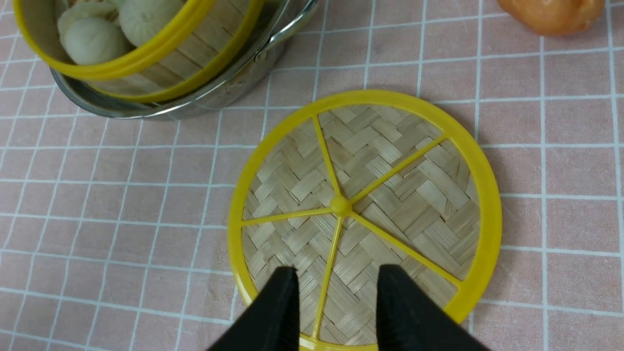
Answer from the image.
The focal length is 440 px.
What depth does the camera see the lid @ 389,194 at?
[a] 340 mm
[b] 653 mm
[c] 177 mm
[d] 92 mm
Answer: a
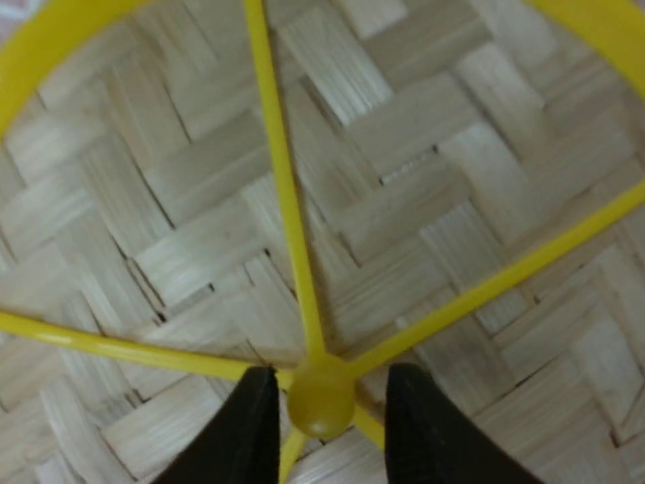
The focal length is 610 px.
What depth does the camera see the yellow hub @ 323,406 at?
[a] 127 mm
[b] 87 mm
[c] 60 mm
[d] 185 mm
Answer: a
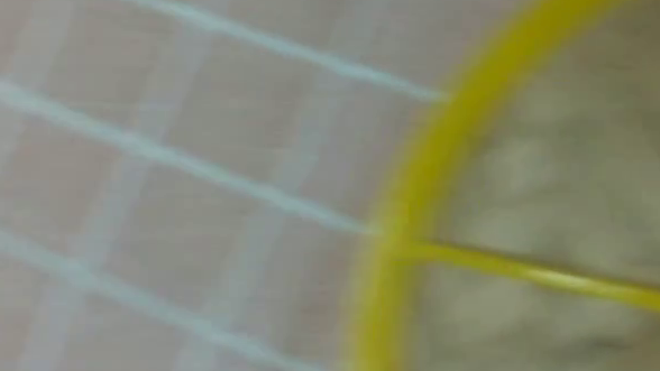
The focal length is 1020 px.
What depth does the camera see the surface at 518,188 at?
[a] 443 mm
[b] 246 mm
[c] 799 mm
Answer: b
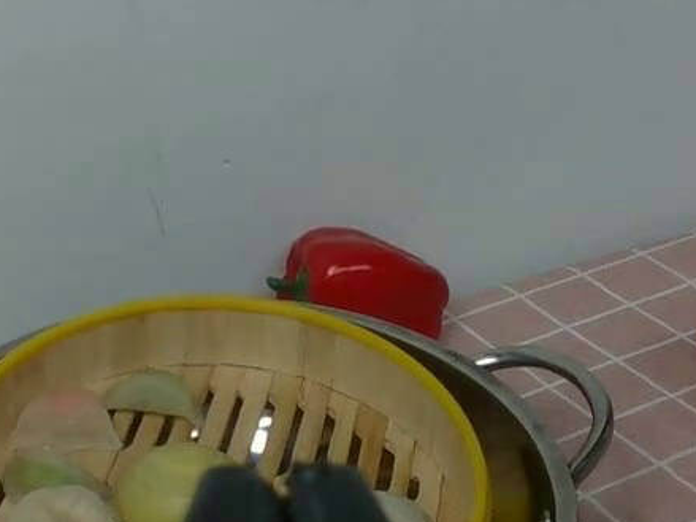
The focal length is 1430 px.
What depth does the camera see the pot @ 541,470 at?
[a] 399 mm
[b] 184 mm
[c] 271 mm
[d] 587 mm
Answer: d
